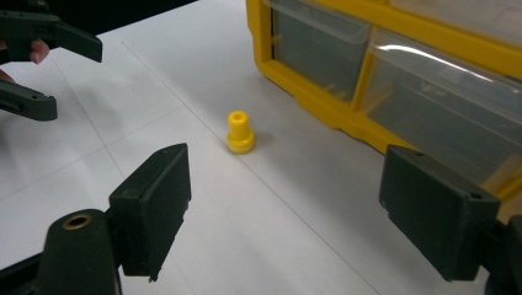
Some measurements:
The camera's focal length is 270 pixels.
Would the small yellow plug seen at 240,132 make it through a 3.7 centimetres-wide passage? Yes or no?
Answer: yes
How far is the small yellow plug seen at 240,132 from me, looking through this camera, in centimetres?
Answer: It's roughly 23.5 centimetres from the lens.
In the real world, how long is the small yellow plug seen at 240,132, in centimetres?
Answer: I make the small yellow plug seen at 240,132 about 4.0 centimetres.
